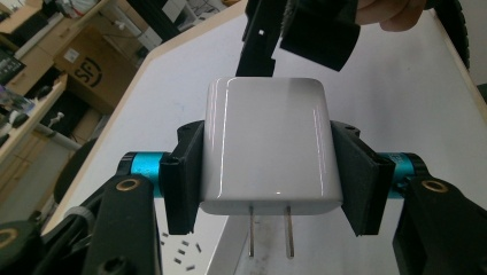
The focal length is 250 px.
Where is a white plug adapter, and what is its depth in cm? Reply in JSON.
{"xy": [271, 169], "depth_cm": 7.8}
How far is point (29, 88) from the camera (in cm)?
186.9
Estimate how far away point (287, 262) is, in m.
0.169
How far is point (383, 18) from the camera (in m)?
0.148
